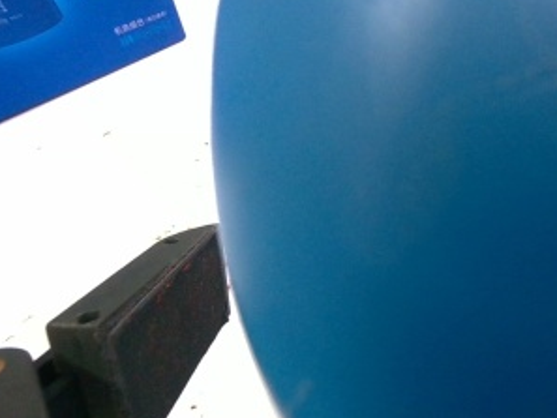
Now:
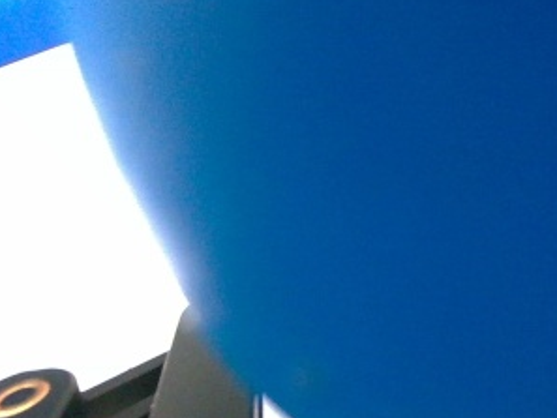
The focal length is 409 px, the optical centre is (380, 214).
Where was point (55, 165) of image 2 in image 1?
[88, 203]
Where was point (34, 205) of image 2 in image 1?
[71, 241]
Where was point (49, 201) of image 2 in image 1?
[84, 237]
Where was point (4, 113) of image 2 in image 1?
[40, 152]
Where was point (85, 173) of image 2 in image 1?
[115, 209]
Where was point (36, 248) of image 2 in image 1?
[74, 283]
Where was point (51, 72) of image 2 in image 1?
[81, 110]
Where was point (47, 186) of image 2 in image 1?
[82, 223]
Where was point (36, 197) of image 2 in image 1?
[72, 234]
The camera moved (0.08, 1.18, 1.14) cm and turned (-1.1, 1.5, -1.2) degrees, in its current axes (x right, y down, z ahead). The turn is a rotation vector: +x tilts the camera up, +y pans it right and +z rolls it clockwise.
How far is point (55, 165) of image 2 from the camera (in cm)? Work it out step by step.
Match in image 1: (88, 203)
Lens distortion: small
With the camera's turn undone = (88, 203) rotated by (1.1, -1.5, 1.2) degrees = (72, 188)
Parallax in y = 188 - 165 = 23 px
Pixels from centre = 188 - 214 = -26 px
Depth = (focal length * move down - pixels from centre * move ahead) / parallax = (409 * 1.18 - (-26) * 1.14) / 23 = (482.62 - (-29.64)) / 23 = 512.26 / 23 = 22.3 cm
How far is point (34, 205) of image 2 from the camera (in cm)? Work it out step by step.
Match in image 1: (71, 241)
Lens distortion: small
With the camera's turn undone = (71, 241) rotated by (1.1, -1.5, 1.2) degrees = (54, 227)
Parallax in y = 227 - 205 = 22 px
Pixels from centre = 227 - 214 = 13 px
Depth = (focal length * move down - pixels from centre * move ahead) / parallax = (409 * 1.18 - 13 * 1.14) / 22 = (482.62 - 14.82) / 22 = 467.8 / 22 = 21.3 cm
